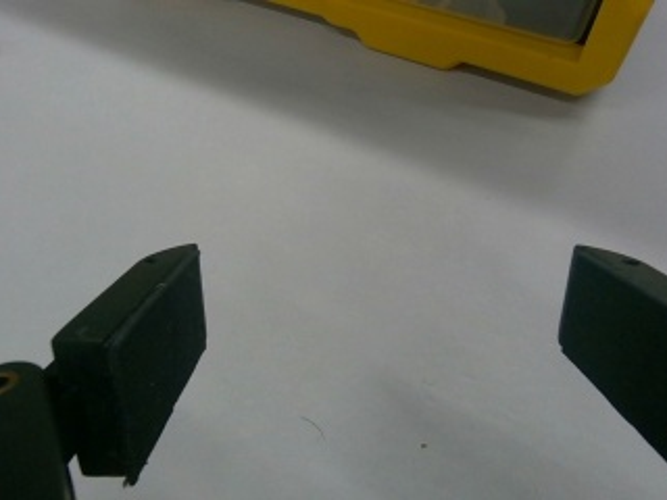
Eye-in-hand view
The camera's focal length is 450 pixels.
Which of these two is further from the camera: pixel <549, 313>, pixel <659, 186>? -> Pixel <659, 186>.
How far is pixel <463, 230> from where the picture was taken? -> 18.5 cm.
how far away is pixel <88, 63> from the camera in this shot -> 27.3 cm.
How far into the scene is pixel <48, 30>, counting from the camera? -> 29.8 cm.
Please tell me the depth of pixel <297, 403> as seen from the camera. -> 15.0 cm.
